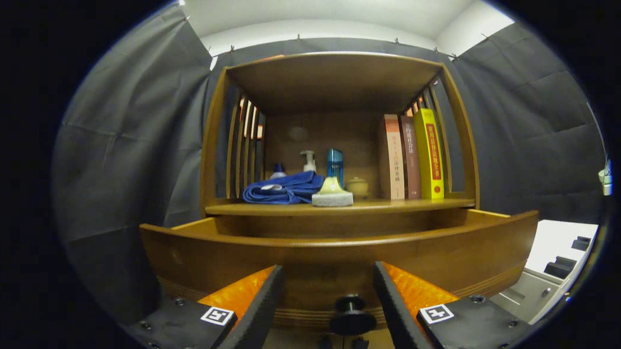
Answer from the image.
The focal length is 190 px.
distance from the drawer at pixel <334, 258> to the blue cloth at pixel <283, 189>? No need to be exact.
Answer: 34 cm
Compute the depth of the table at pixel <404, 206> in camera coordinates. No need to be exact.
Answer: 32 cm
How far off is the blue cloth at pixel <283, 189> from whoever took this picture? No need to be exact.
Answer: 48 cm
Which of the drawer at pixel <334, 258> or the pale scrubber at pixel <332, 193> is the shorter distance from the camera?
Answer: the drawer
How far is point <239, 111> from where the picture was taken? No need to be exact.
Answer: 55 cm
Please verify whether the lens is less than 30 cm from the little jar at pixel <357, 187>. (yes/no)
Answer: no
